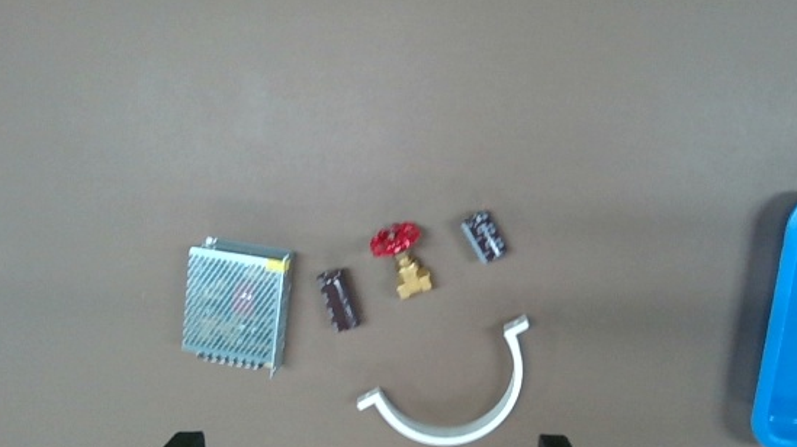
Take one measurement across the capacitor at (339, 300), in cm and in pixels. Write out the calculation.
Real size ≈ 6.4 cm
Opposite edges: (329, 270), (349, 328)
Size in the image = sqrt((349 - 329)^2 + (328 - 270)^2) = 61 px
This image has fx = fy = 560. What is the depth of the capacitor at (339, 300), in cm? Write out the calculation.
Distance = focal length * real size / size in the image = 560 * 6.4 / 61 = 58.8 cm
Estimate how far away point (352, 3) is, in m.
0.558
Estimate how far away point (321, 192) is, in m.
0.589
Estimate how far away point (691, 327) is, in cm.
57.7
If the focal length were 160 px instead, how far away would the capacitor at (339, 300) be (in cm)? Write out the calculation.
Distance = focal length * real size / size in the image = 160 * 6.4 / 61 = 16.8 cm
